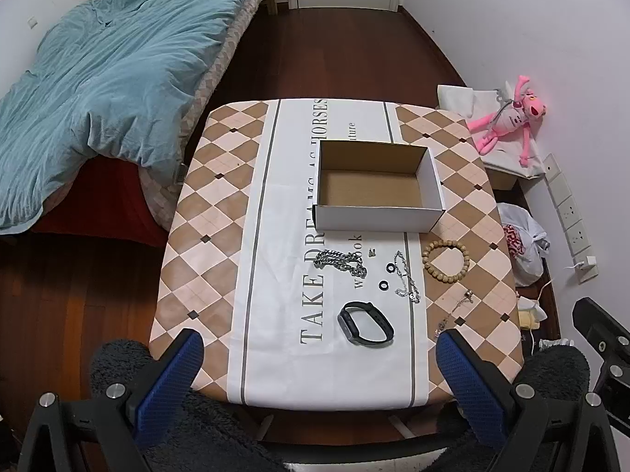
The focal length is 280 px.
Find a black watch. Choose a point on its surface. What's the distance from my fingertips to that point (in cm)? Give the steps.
Where the fingertips would meet: pixel (317, 322), depth ≈ 13.1 cm
Black watch: pixel (352, 333), depth ≈ 36.0 cm
Ahead = object depth - fingertip depth = 36.0 - 13.1 = 22.9 cm
Right of the fingertips ≈ 4.6 cm
Down from the fingertips ≈ 7.7 cm
Total distance = √(ahead² + right² + down²) = √(22.9² + 4.6² + 7.7²) = 24.6 cm
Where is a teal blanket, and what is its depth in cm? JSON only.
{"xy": [111, 81], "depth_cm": 38.2}
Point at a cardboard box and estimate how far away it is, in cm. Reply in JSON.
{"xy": [383, 187], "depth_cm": 45.6}
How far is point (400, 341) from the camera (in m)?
0.361
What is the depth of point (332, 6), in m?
1.779
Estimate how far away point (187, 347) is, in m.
0.095
